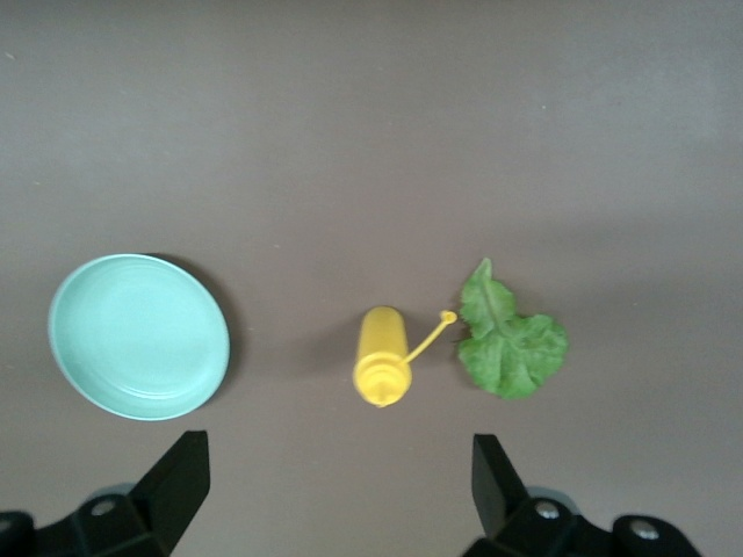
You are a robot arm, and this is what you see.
**Quick one: the mint-green plate at pixel (141, 339) narrower than 10 inches? True or false?**
true

**In image coordinates, is the leaf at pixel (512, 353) located right or left of the mint-green plate at pixel (141, 339)?**
right

**in this photo, which way does the leaf have to slide to end up at the yellow squeeze bottle: right or left?**
left

